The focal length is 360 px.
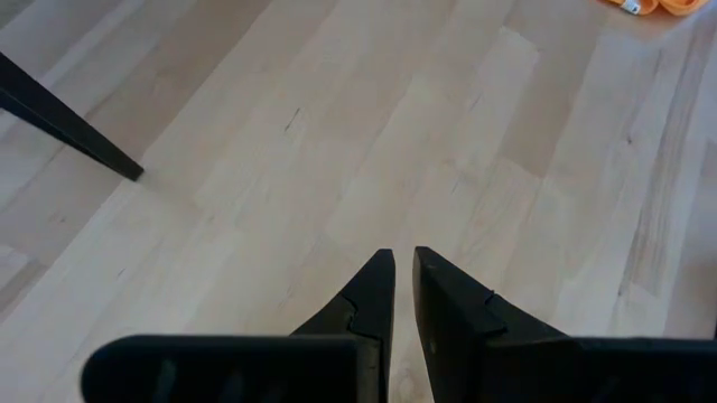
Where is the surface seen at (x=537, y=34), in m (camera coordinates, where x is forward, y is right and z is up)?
(0.355, 0.173, 0.169)

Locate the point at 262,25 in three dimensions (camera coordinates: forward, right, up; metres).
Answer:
(0.307, -0.085, 0.154)

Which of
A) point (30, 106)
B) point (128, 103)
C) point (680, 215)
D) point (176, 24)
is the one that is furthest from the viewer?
point (680, 215)

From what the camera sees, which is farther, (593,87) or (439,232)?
(593,87)

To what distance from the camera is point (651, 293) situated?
0.303 m

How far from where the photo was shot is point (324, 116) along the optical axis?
294mm

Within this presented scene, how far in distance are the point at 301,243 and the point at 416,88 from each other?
0.166 metres

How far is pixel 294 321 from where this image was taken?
0.822ft

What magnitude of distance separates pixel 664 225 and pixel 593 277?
0.095 metres

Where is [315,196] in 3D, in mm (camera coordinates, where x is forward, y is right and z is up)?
(276, -35, 7)

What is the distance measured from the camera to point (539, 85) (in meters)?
0.339

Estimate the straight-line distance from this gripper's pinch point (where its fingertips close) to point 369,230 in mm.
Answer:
167

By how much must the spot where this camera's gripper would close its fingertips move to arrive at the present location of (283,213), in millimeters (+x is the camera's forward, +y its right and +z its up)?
(160, -68, 13)

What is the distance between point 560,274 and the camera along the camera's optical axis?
0.293 metres

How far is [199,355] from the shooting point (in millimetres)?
35

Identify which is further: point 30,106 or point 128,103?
point 128,103

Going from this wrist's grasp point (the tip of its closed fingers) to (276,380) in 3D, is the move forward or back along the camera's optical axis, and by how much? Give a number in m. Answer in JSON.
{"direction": "back", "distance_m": 0.074}

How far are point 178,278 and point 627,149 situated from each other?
1.310ft

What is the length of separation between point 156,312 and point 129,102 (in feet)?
0.518

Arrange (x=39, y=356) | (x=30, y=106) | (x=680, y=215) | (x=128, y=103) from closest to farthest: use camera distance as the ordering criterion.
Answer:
(x=30, y=106), (x=39, y=356), (x=128, y=103), (x=680, y=215)

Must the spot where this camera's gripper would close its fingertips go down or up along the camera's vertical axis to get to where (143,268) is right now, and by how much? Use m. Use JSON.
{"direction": "down", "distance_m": 0.023}

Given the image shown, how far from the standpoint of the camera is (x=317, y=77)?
30.3 centimetres

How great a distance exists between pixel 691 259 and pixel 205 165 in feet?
1.378

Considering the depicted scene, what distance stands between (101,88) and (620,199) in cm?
43.9

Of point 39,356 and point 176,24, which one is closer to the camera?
point 39,356

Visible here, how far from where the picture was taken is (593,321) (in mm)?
287

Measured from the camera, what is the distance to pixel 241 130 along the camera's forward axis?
0.280 meters
